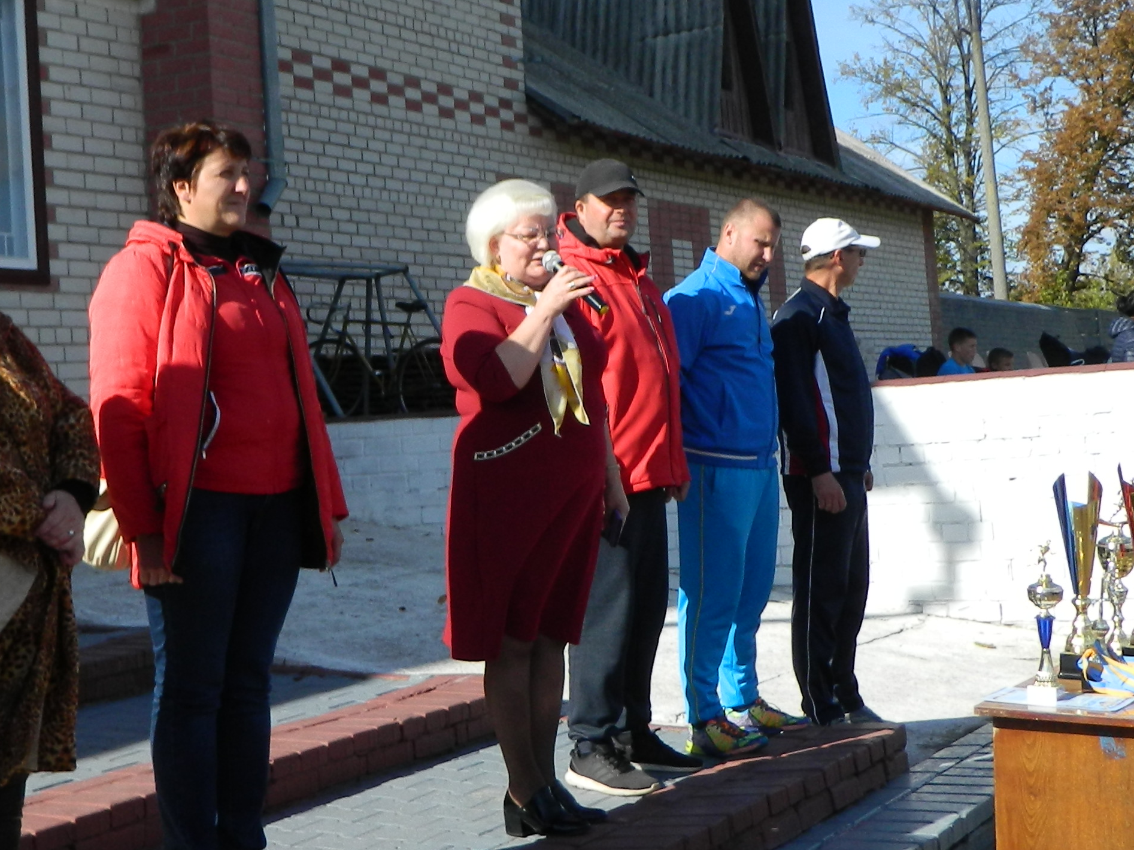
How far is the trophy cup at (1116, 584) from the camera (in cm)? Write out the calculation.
Opposite edges: (1115, 525), (1115, 657)
Real span ≈ 36.2 cm
Span in pixels = 657 - 525 = 132 px
Focal length ≈ 1790 px
Distance = focal length × real span / span in pixels = 1790 × 36.2 / 132 = 490.9 cm
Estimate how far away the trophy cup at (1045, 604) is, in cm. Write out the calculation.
Opposite edges: (1048, 543), (1047, 685)
Real span ≈ 40.5 cm
Span in pixels = √((1048 - 1047)² + (685 - 543)²) = 142 px
Distance = focal length × real span / span in pixels = 1790 × 40.5 / 142 = 510.5 cm
